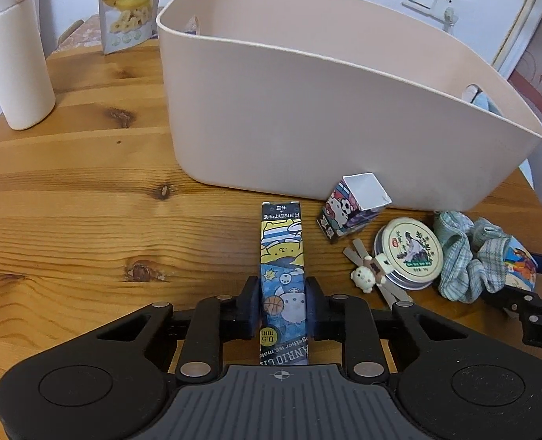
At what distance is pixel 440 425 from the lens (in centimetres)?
3.8

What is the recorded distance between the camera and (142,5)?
297mm

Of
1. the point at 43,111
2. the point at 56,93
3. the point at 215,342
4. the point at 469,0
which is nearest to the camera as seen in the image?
the point at 215,342

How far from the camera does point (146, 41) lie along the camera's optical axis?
345 millimetres

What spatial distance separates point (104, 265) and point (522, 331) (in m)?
0.342

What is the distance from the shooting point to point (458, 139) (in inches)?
5.71

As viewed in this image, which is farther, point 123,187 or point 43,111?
point 43,111

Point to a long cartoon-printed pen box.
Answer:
(282,255)

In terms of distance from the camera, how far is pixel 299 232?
0.151 meters

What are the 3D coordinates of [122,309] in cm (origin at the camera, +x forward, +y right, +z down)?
(15.4, -8.9, 5.4)

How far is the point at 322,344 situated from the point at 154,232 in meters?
0.128

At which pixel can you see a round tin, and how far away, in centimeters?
[409, 251], 18.4 centimeters

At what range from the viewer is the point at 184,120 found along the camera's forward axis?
0.156 meters

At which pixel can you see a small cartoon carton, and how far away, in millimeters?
(352,208), 167 millimeters

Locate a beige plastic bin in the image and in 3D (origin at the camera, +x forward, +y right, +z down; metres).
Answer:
[323, 113], at (0.139, 0.026, -0.053)

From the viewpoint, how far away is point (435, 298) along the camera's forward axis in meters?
0.188

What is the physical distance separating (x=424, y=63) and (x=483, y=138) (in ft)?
0.676

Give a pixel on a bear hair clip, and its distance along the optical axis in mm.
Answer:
[370, 275], 180 mm

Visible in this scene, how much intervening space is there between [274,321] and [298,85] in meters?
0.107

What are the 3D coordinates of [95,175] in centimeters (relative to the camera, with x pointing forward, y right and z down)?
(20.4, -14.1, -3.5)

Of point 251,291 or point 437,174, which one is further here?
point 437,174

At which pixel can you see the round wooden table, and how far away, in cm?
[67,212], 18.2 cm

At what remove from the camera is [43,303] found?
0.468 feet
